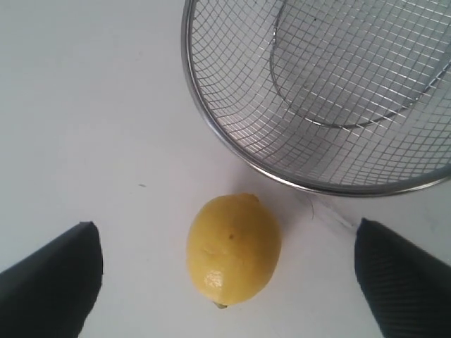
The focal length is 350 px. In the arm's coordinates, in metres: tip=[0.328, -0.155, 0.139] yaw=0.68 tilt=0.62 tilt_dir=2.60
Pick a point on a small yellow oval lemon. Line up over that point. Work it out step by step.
Small yellow oval lemon: at (234, 249)
Spot straight below the gripper: (261, 240)
Error right in the image: about -0.014 m
Error up in the image: about -0.005 m
Image right, in the arm's axes = (cos(yaw), sin(yaw)) = (cos(0.68), sin(0.68)) = (0.778, 0.629)
Image up, in the arm's axes = (-sin(yaw), cos(yaw)) = (-0.629, 0.778)
Move = error right * image right + error up * image up = -0.014 * (0.778, 0.629) + (-0.005) * (-0.629, 0.778) = (-0.008, -0.013) m
Target = tip + move = (0.328, -0.155) + (-0.008, -0.013) = (0.320, -0.168) m
Length of the move = sqrt((-0.008)^2 + (-0.013)^2) = 0.015 m
Lined up to begin with (within 0.02 m)? 0.015 < 0.02, so yes
